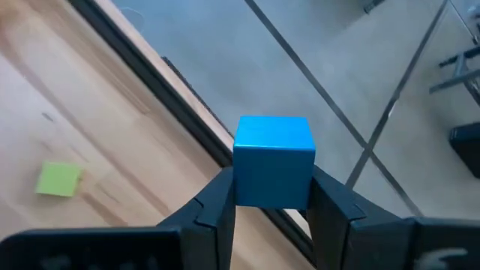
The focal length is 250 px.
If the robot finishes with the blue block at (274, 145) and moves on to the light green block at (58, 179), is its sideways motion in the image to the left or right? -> left
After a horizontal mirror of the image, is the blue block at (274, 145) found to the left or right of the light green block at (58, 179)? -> left
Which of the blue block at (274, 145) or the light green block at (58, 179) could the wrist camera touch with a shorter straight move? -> the blue block
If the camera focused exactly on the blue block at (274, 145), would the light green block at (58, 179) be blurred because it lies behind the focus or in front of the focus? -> behind the focus
